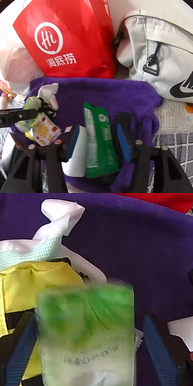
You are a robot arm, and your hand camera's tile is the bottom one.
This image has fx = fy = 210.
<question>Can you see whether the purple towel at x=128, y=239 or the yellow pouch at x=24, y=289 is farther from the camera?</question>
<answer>Farther: the purple towel</answer>
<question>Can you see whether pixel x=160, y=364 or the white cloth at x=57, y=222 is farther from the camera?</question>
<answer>Farther: the white cloth at x=57, y=222</answer>
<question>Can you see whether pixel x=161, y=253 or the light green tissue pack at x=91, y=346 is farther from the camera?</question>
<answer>Farther: pixel x=161, y=253</answer>
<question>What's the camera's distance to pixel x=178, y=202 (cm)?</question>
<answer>20 centimeters from the camera.</answer>
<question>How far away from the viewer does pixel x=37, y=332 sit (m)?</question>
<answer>0.11 meters or so.</answer>
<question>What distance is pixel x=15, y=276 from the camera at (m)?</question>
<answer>Roughly 0.11 meters.</answer>
